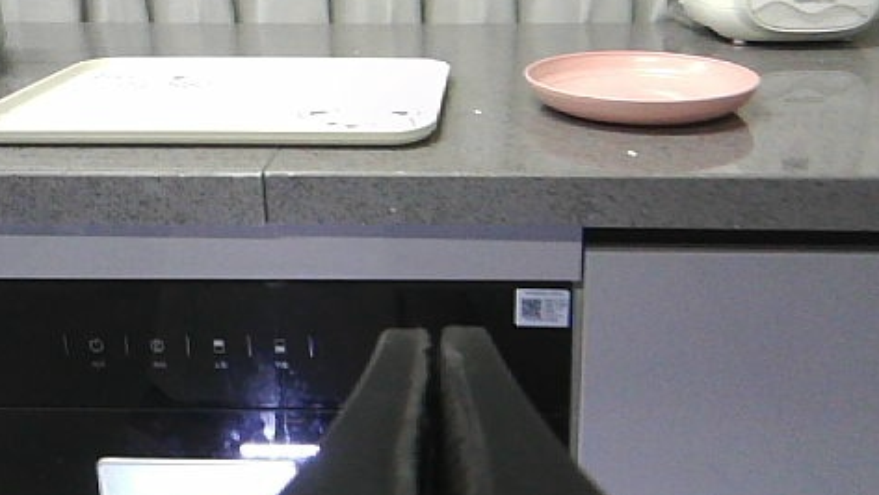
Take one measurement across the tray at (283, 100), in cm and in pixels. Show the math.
Actual size ≈ 37.8 cm
Opposite edges: (0, 100), (441, 100)
Size in the image = 441 - 0 = 441 px
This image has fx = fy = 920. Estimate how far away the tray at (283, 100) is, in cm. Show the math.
Distance from the camera = focal length · actual size / size in the image = 920 · 37.8 / 441 = 78.9 cm
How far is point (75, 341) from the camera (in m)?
0.712
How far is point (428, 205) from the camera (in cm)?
64.6
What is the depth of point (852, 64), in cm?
95.5
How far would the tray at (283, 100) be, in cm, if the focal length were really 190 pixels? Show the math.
Distance from the camera = focal length · actual size / size in the image = 190 · 37.8 / 441 = 16.3 cm
